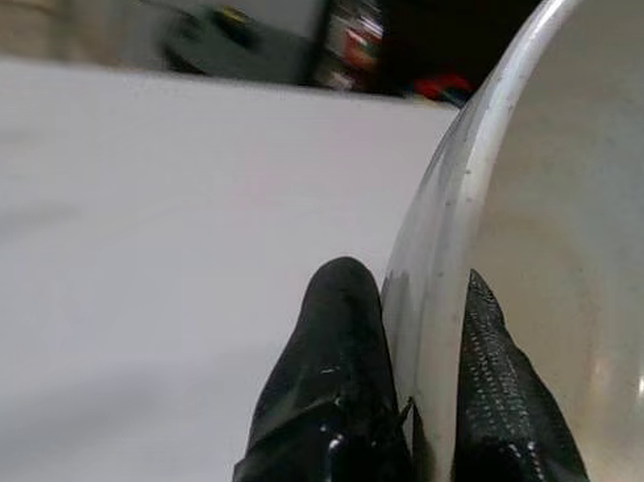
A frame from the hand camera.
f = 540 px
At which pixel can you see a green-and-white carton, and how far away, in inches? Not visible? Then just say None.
None
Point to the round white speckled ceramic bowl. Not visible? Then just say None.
column 614, row 261
